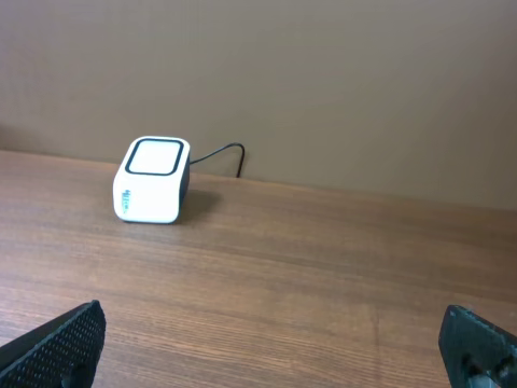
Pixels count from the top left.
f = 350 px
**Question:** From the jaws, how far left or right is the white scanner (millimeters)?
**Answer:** 164 millimeters to the left.

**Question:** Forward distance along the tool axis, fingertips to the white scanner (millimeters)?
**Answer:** 363 millimeters from the fingertips.

